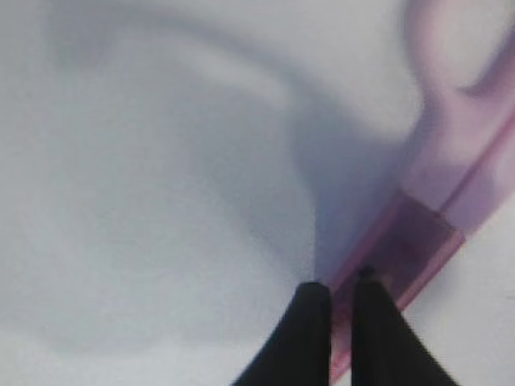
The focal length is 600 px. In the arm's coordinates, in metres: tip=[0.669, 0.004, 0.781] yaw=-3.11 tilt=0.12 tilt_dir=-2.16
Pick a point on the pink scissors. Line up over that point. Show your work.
Pink scissors: at (492, 141)
Going straight down, the gripper lands at: (335, 291)
Offset right in the picture ≈ 0.033 m
Offset up in the picture ≈ 0.034 m
Picture right, in the arm's axes = (cos(yaw), sin(yaw)) = (cos(-3.11), sin(-3.11)) = (-1.000, -0.032)
Picture up, in the arm's axes = (-sin(yaw), cos(yaw)) = (0.032, -1.000)
Move = offset right × picture right + offset up × picture up = 0.033 × (-1.000, -0.032) + 0.034 × (0.032, -1.000) = (-0.032, -0.035) m
Goal = tip + move = (0.669, 0.004) + (-0.032, -0.035) = (0.637, -0.031) m
Distance to move = √((-0.032)² + (-0.035)²) = 0.047 m
Lined up already (within 0.02 m)? 0.047 ≥ 0.02, so no
